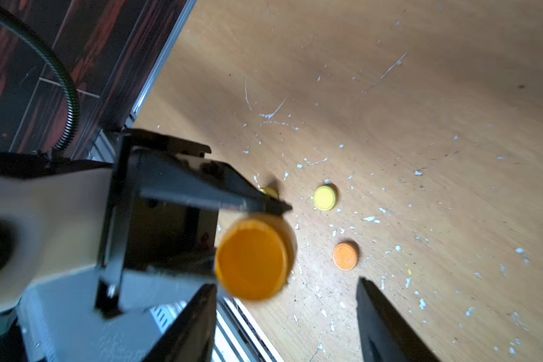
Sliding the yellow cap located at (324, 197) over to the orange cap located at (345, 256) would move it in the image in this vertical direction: down.
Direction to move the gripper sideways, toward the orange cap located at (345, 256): right.
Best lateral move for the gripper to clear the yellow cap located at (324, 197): left.
